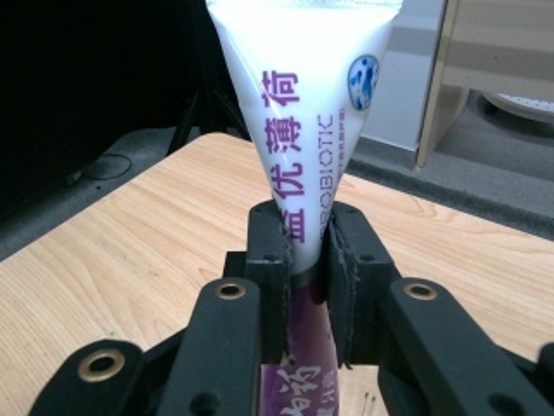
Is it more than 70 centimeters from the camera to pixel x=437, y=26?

Yes.

